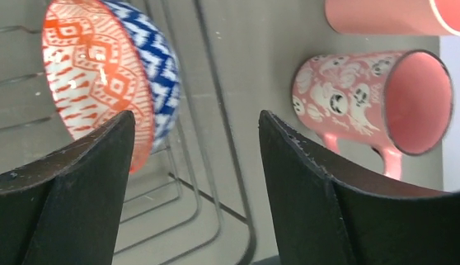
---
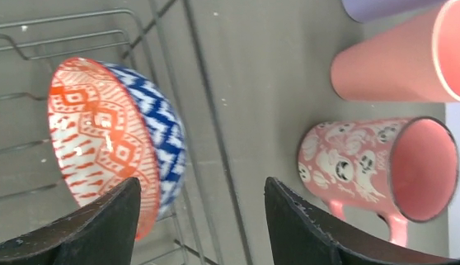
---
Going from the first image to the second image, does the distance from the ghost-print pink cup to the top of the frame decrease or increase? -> increase
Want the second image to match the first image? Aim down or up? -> down
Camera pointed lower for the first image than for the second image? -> yes
